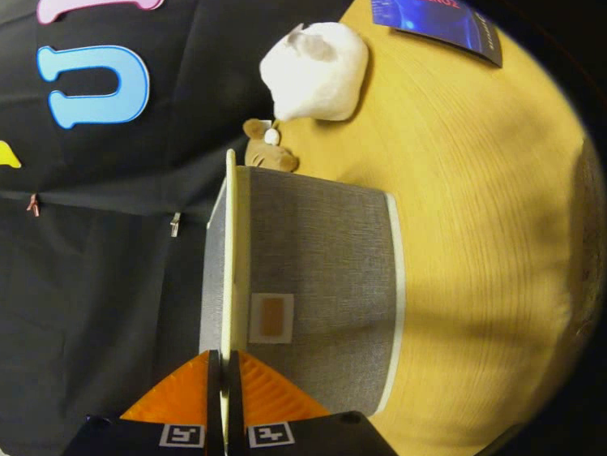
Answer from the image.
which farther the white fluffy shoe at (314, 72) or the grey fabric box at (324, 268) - the white fluffy shoe
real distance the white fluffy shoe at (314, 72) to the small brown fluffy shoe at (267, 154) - 273 millimetres
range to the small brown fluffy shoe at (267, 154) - 516 millimetres
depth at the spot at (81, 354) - 643 millimetres
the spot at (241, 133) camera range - 704 millimetres
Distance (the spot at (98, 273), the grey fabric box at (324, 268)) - 993 millimetres
